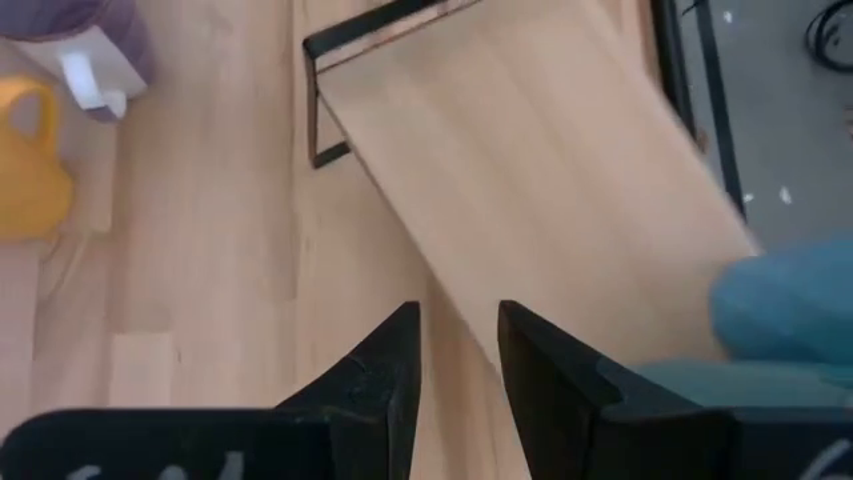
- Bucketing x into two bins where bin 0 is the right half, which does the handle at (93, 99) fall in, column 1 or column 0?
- Column 1.
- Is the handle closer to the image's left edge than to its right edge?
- Yes.
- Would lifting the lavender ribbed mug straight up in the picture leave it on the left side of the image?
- Yes.
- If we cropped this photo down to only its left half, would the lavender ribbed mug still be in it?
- Yes.
